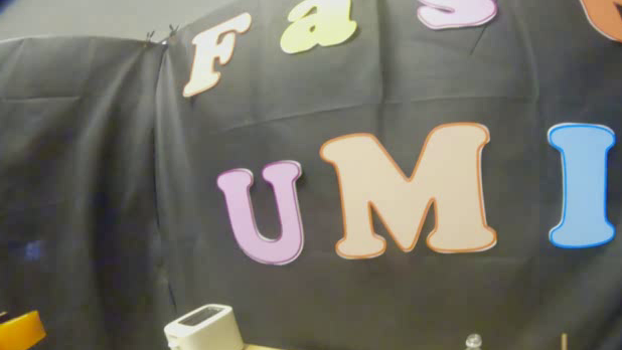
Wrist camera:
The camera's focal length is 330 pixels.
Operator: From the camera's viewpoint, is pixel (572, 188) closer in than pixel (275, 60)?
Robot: yes
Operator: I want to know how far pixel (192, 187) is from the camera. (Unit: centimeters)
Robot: approximately 101.3 cm
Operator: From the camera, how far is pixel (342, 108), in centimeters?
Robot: approximately 79.0 cm
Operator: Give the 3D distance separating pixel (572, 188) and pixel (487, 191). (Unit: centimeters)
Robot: approximately 20.4 cm
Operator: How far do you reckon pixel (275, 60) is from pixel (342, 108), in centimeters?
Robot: approximately 28.8 cm
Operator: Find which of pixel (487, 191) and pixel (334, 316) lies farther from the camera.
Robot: pixel (334, 316)
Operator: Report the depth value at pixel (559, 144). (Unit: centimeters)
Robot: approximately 56.5 cm
